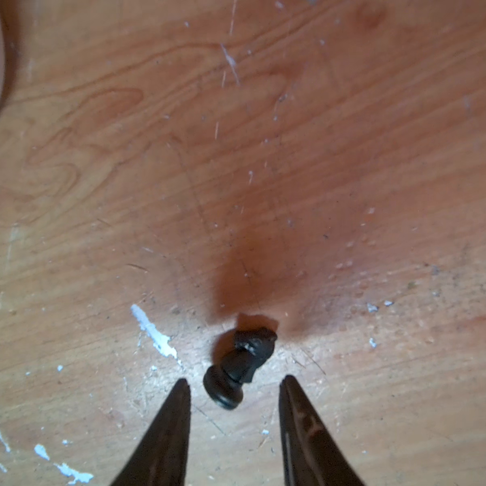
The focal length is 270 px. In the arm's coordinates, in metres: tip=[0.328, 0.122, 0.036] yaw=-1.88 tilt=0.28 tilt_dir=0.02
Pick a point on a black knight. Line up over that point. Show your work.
Black knight: at (246, 357)
Where the gripper would land: (242, 368)
Error right in the image ~ 0.001 m
Error up in the image ~ 0.003 m
Image right, in the arm's axes = (cos(yaw), sin(yaw)) = (cos(-1.88), sin(-1.88)) = (-0.304, -0.953)
Image up, in the arm's axes = (-sin(yaw), cos(yaw)) = (0.953, -0.304)
Move = error right * image right + error up * image up = 0.001 * (-0.304, -0.953) + 0.003 * (0.953, -0.304) = (0.003, -0.002) m
Goal = tip + move = (0.328, 0.122) + (0.003, -0.002) = (0.331, 0.120) m
Distance to move = sqrt(0.003**2 + (-0.002)**2) = 0.004 m
Lined up before moving (within 0.02 m)? 0.004 < 0.02, so yes
